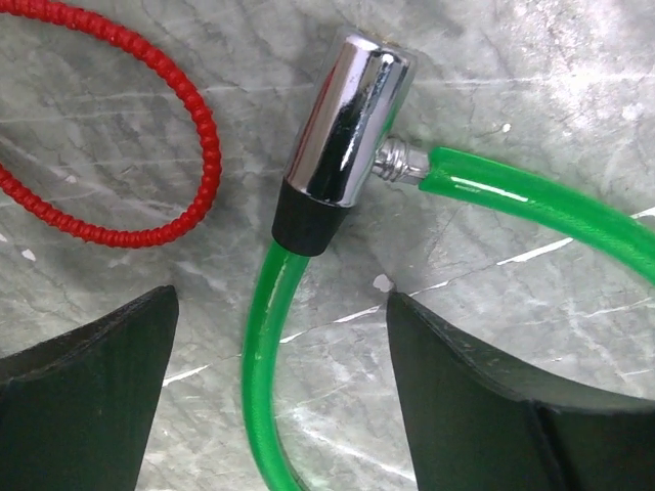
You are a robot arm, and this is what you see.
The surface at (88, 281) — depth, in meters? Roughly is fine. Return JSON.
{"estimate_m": 0.15}
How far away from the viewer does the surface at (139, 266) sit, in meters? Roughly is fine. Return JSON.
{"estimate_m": 0.15}
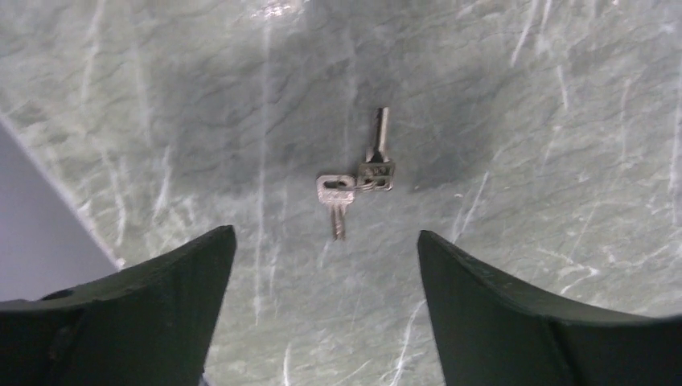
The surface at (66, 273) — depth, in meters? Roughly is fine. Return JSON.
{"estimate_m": 0.19}
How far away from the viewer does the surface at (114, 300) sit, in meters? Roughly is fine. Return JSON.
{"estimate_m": 0.07}
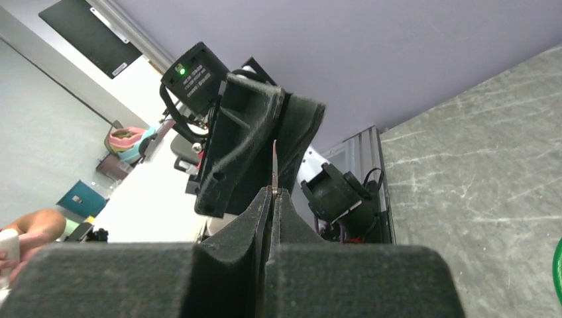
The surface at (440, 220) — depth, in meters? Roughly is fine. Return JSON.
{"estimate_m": 0.44}
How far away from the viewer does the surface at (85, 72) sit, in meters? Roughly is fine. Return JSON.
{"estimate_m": 2.62}
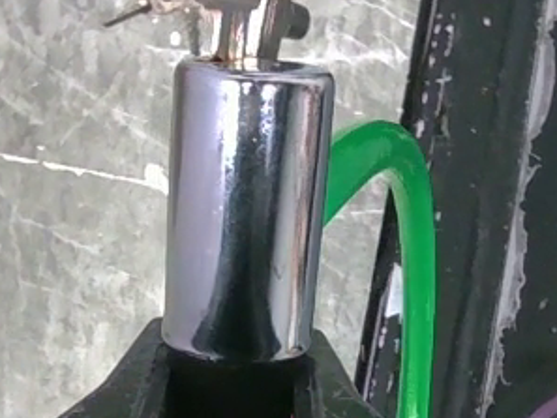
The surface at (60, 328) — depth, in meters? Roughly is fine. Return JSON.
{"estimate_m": 0.44}
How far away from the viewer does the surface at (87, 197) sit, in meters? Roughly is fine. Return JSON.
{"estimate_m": 0.45}
